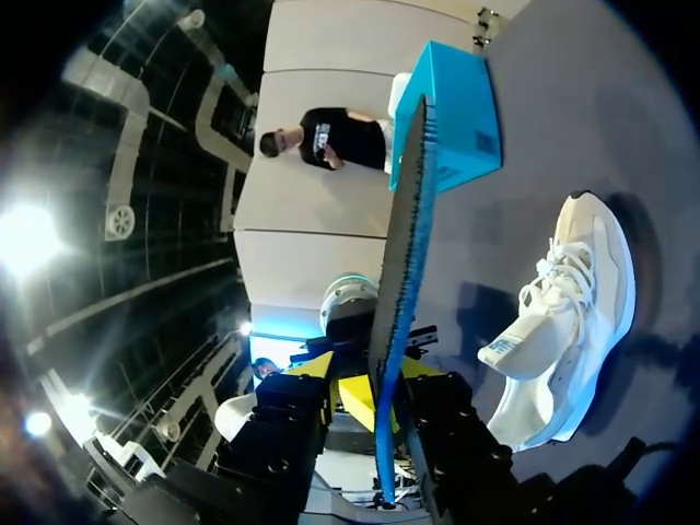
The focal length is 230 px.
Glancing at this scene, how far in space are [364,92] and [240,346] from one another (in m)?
6.67

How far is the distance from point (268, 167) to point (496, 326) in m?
1.92

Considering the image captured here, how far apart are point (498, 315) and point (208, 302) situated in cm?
575.9

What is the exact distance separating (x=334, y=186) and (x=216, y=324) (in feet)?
16.59

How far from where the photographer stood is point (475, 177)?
0.43 m

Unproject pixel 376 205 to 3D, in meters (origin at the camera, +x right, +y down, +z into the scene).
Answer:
(0.090, -0.488, 1.702)

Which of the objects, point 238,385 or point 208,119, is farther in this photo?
point 238,385

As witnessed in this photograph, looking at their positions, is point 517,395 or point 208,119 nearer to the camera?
point 517,395

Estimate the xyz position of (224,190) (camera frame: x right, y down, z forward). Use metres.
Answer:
(-3.421, -1.915, 4.635)

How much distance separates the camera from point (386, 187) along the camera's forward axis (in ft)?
5.69

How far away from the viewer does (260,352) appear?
186.3 cm

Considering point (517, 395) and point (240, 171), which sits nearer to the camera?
point (517, 395)

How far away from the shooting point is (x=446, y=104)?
1.028ft

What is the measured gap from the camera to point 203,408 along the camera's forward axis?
3794mm

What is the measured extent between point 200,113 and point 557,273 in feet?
18.67

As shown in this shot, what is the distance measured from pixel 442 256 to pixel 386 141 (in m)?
1.26

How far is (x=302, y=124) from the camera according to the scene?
1402mm

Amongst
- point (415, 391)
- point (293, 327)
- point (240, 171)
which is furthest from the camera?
point (240, 171)

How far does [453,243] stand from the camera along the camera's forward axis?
0.55m

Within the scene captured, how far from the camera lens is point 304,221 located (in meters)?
1.62

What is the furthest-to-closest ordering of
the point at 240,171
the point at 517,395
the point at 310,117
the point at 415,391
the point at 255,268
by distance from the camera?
the point at 240,171 > the point at 255,268 > the point at 310,117 > the point at 517,395 > the point at 415,391

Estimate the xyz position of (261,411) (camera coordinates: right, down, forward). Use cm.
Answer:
(-3.8, 5.2, 6.6)

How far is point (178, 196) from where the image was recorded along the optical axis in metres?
3.27
